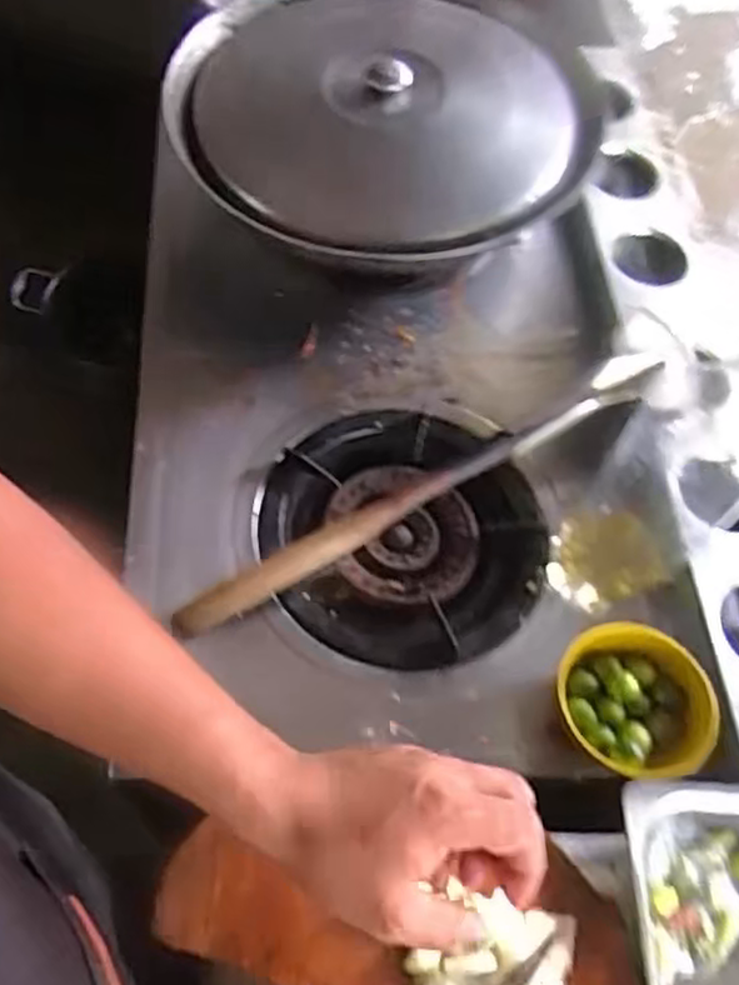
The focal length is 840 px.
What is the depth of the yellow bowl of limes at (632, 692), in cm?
64.9
